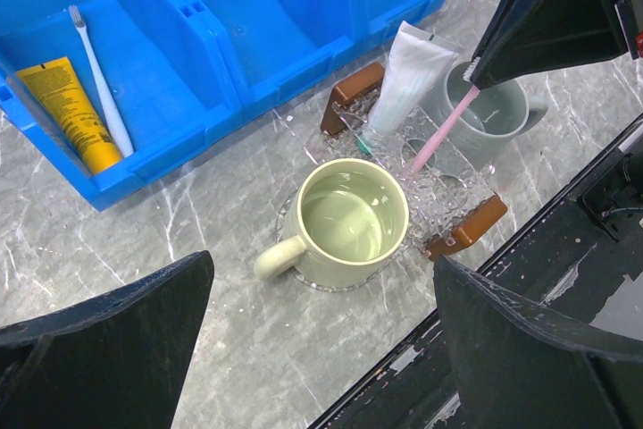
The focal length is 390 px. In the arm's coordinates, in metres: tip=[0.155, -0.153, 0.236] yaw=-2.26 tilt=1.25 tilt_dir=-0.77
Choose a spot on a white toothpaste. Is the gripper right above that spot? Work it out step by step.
White toothpaste: at (411, 75)
Where the gripper would land: (277, 317)
Error right in the picture ≈ 0.083 m
Error up in the picture ≈ 0.175 m
Picture right, in the arm's axes = (cos(yaw), sin(yaw)) = (cos(-2.26), sin(-2.26)) = (-0.636, -0.772)
Picture up, in the arm's axes = (-sin(yaw), cos(yaw)) = (0.772, -0.636)
Move = error right × picture right + error up × picture up = 0.083 × (-0.636, -0.772) + 0.175 × (0.772, -0.636) = (0.082, -0.175) m
New position = tip + move = (0.155, -0.153) + (0.082, -0.175) = (0.237, -0.328) m
Distance to move = √(0.082² + (-0.175)²) = 0.193 m
Lined up (within 0.02 m)? 0.193 ≥ 0.02, so no
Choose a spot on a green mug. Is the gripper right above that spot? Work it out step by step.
Green mug: at (348, 224)
Where the gripper would land: (277, 317)
Error right in the picture ≈ 0.066 m
Error up in the picture ≈ 0.093 m
Picture right, in the arm's axes = (cos(yaw), sin(yaw)) = (cos(-2.26), sin(-2.26)) = (-0.636, -0.772)
Picture up, in the arm's axes = (-sin(yaw), cos(yaw)) = (0.772, -0.636)
Move = error right × picture right + error up × picture up = 0.066 × (-0.636, -0.772) + 0.093 × (0.772, -0.636) = (0.030, -0.110) m
New position = tip + move = (0.155, -0.153) + (0.030, -0.110) = (0.185, -0.263) m
Distance to move = √(0.030² + (-0.110)²) = 0.114 m
Lined up (within 0.02 m)? 0.114 ≥ 0.02, so no
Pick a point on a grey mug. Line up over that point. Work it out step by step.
Grey mug: at (496, 111)
Where the gripper would land: (277, 317)
Error right in the picture ≈ 0.222 m
Error up in the picture ≈ 0.222 m
Picture right, in the arm's axes = (cos(yaw), sin(yaw)) = (cos(-2.26), sin(-2.26)) = (-0.636, -0.772)
Picture up, in the arm's axes = (-sin(yaw), cos(yaw)) = (0.772, -0.636)
Move = error right × picture right + error up × picture up = 0.222 × (-0.636, -0.772) + 0.222 × (0.772, -0.636) = (0.030, -0.313) m
New position = tip + move = (0.155, -0.153) + (0.030, -0.313) = (0.185, -0.466) m
Distance to move = √(0.030² + (-0.313)²) = 0.314 m
Lined up before moving (within 0.02 m)? 0.314 ≥ 0.02, so no
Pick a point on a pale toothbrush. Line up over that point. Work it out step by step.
Pale toothbrush: at (104, 85)
Where the gripper would land: (277, 317)
Error right in the picture ≈ -0.186 m
Error up in the picture ≈ 0.218 m
Picture right, in the arm's axes = (cos(yaw), sin(yaw)) = (cos(-2.26), sin(-2.26)) = (-0.636, -0.772)
Picture up, in the arm's axes = (-sin(yaw), cos(yaw)) = (0.772, -0.636)
Move = error right × picture right + error up × picture up = -0.186 × (-0.636, -0.772) + 0.218 × (0.772, -0.636) = (0.287, 0.005) m
New position = tip + move = (0.155, -0.153) + (0.287, 0.005) = (0.442, -0.148) m
Distance to move = √(0.287² + 0.005²) = 0.287 m
Lined up before moving (within 0.02 m)? 0.287 ≥ 0.02, so no
